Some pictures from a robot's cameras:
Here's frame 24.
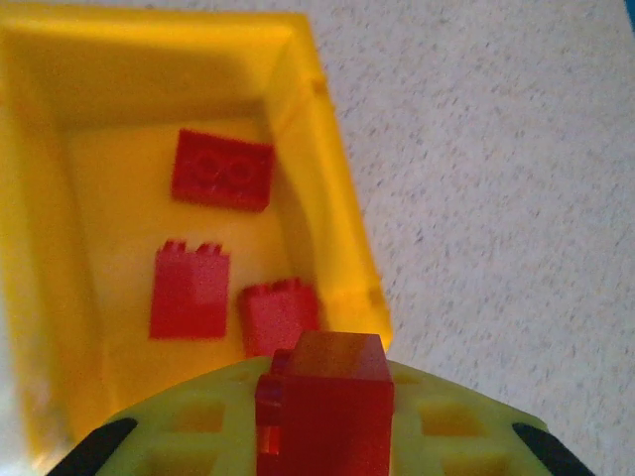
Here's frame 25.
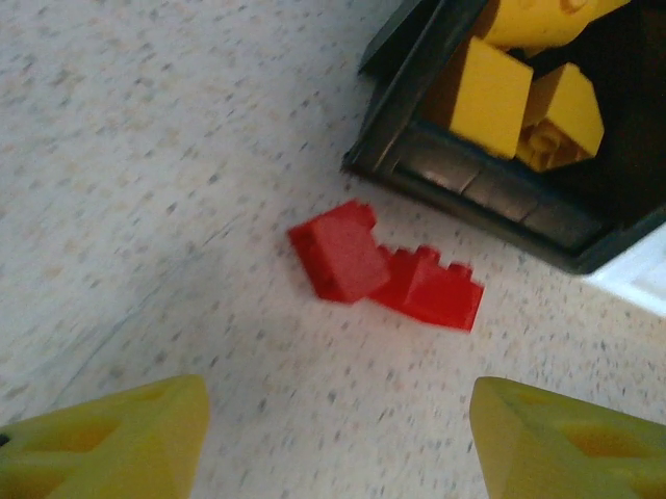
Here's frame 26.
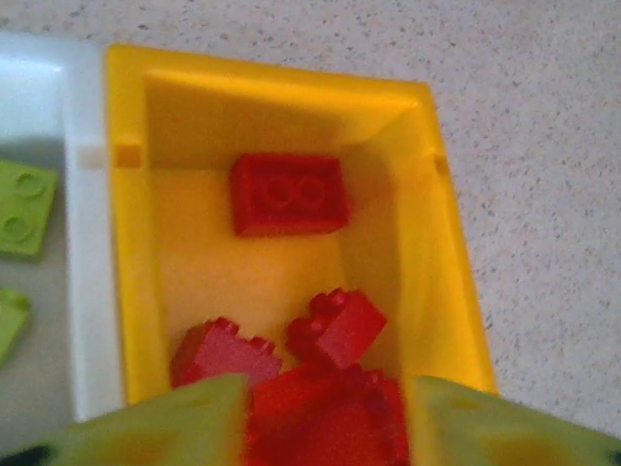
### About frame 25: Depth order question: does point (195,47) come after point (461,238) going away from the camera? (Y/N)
N.

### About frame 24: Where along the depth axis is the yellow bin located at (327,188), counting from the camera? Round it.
About 6 inches.

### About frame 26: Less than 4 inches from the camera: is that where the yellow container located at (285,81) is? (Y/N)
N.

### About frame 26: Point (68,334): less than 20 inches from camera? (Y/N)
Y.

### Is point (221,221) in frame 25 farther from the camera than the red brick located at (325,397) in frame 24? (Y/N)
Y.

